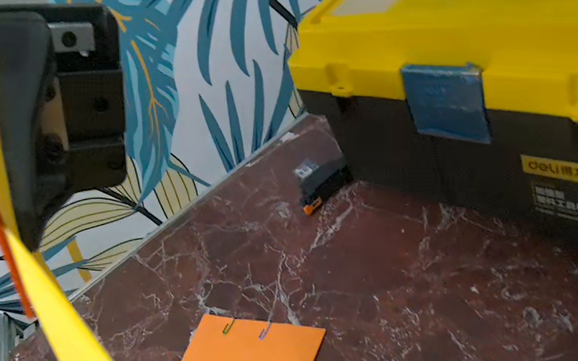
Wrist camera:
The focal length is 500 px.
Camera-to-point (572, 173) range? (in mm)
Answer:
Approximately 382 millimeters.
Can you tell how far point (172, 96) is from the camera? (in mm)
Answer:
I'd say 754 millimeters.
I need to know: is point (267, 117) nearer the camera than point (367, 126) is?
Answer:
no
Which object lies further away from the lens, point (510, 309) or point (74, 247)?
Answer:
My answer is point (74, 247).
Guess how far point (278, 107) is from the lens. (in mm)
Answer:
About 843 millimeters.
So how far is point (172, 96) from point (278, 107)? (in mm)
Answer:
177 millimeters
